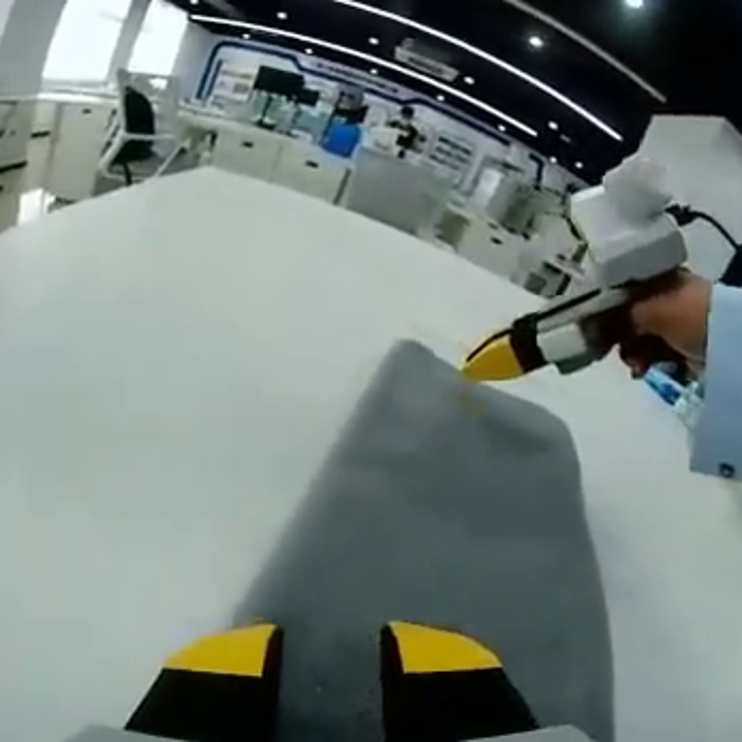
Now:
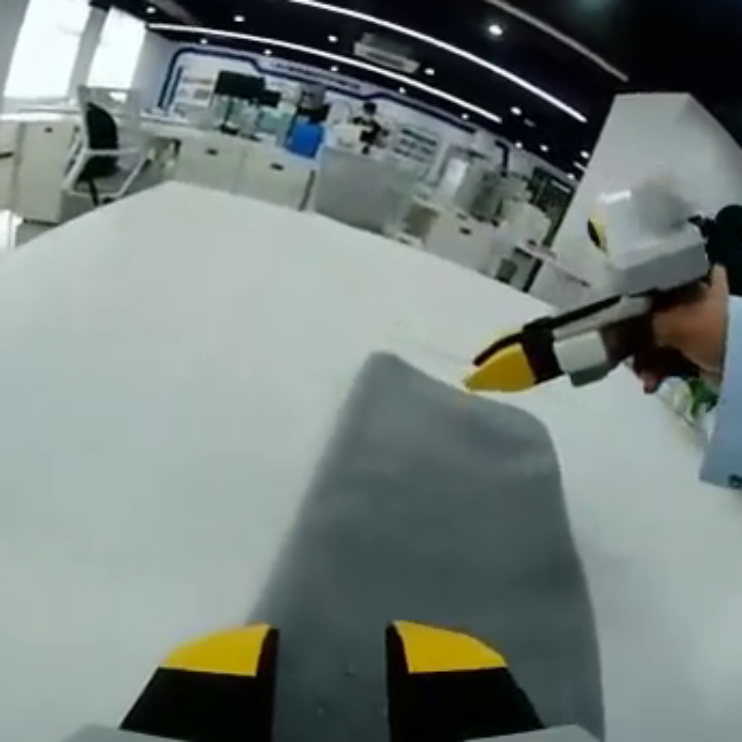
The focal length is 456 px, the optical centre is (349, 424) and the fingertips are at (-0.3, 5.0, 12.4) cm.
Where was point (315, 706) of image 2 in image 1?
[314, 684]
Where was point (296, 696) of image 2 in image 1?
[295, 672]
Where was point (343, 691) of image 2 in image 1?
[343, 667]
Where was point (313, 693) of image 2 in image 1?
[312, 670]
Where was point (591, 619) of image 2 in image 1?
[604, 614]
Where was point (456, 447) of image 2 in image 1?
[477, 441]
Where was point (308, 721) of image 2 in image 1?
[309, 701]
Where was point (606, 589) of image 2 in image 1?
[619, 587]
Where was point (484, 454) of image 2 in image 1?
[505, 449]
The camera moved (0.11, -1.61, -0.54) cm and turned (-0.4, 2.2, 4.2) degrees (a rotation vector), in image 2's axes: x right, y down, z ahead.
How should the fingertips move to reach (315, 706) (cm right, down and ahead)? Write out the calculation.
Match in image 1: (314, 684)
Lens distortion: too large to triangulate
Estimated depth ≈ 16.1 cm
Right of the camera ≈ -1.4 cm
Down from the camera ≈ 11.6 cm
From the fingertips = (right, down, depth) - fingertips = (-1.4, 11.6, 16.1) - (-0.3, 5.0, 12.4) = (-1.1, 6.6, 3.7) cm
Between the fingers? no
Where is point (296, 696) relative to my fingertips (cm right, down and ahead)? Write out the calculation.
Match in image 1: (295, 672)
Lens distortion: too large to triangulate
Estimated depth ≈ 16.3 cm
Right of the camera ≈ -2.2 cm
Down from the camera ≈ 11.2 cm
From the fingertips = (right, down, depth) - fingertips = (-2.2, 11.2, 16.3) - (-0.3, 5.0, 12.4) = (-1.9, 6.2, 3.9) cm
Between the fingers? no
